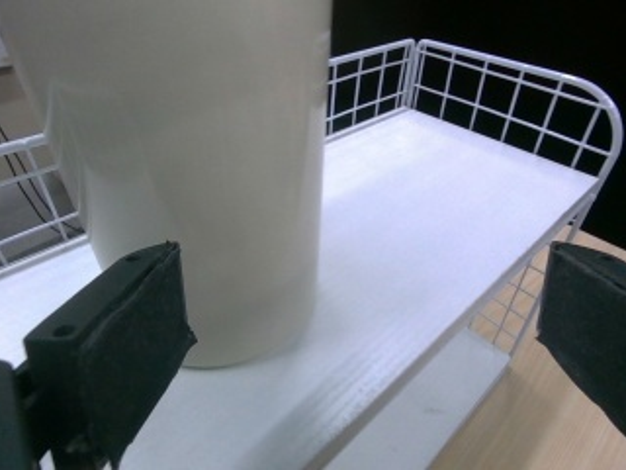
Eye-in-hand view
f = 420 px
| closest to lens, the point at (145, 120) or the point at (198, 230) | the point at (145, 120) |
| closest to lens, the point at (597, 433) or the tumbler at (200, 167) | the tumbler at (200, 167) |
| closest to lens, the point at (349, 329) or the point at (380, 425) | the point at (349, 329) |
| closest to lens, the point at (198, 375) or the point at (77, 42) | the point at (77, 42) |
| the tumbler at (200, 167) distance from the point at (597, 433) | 0.385 meters |
